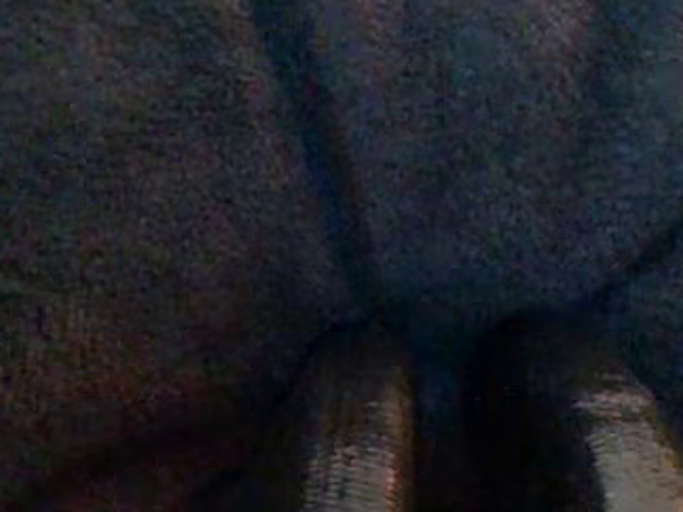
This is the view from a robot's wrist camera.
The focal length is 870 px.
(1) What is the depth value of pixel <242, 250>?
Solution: 9 cm
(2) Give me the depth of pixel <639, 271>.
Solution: 9 cm
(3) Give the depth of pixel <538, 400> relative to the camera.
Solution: 8 cm
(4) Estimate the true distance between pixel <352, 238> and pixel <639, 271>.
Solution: 3 cm
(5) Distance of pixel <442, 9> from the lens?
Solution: 9 cm
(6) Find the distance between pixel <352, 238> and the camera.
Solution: 9 cm
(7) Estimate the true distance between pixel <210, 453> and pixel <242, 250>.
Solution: 3 cm
